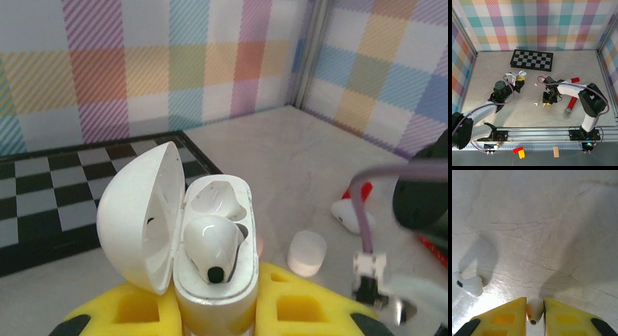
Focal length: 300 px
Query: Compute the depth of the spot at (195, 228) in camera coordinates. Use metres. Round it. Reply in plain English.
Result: From the viewpoint of this photo, the spot at (195, 228) is 0.07 m away.
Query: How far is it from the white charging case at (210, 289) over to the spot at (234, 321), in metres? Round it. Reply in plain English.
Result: The distance separating the white charging case at (210, 289) and the spot at (234, 321) is roughly 0.01 m.
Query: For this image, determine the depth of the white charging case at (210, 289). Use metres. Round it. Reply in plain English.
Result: The white charging case at (210, 289) has a depth from the camera of 0.06 m.
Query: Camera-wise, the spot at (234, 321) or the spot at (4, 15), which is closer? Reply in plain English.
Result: Looking at the spot at (234, 321) and the spot at (4, 15), what sits nearer the lens is the spot at (234, 321).
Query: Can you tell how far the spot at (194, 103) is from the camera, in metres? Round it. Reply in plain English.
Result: The camera depth at the spot at (194, 103) is 0.65 m.
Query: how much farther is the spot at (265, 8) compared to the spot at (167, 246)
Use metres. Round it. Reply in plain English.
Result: With the spot at (167, 246) set to zero depth, the spot at (265, 8) sits at 0.59 m.
